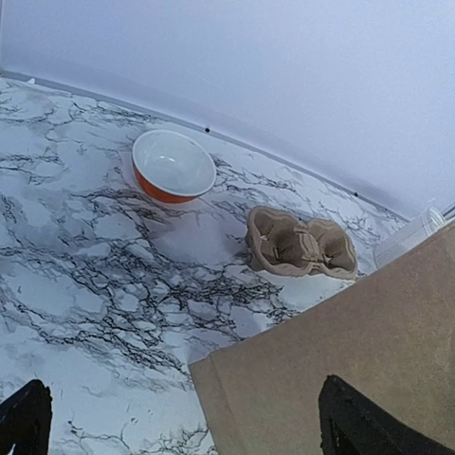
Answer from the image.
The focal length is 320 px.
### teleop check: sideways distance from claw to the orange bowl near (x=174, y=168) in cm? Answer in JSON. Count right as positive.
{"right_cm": -1.2}

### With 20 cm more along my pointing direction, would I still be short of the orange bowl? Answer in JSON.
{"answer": true}

